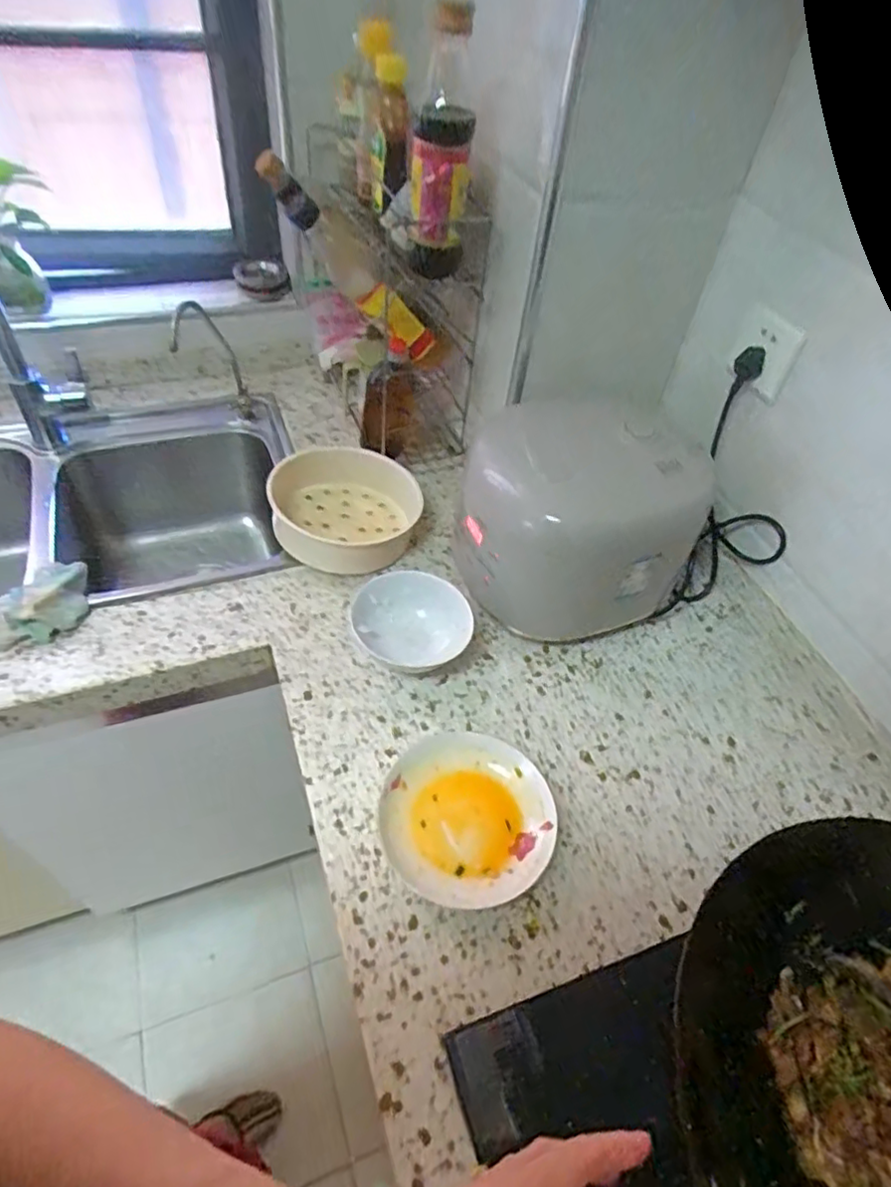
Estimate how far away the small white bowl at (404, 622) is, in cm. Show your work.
Opposite edges: (349, 622), (474, 622)
True size: about 13.9 cm
Apparent size = 474 - 349 = 125 px
Focal length: about 640 px
Distance from the camera = focal length * true size / apparent size = 640 * 13.9 / 125 = 71.2 cm
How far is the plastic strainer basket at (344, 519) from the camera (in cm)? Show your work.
Opposite edges: (270, 509), (424, 509)
True size: about 20.2 cm
Apparent size = 424 - 270 = 154 px
Distance from the camera = focal length * true size / apparent size = 640 * 20.2 / 154 = 83.9 cm
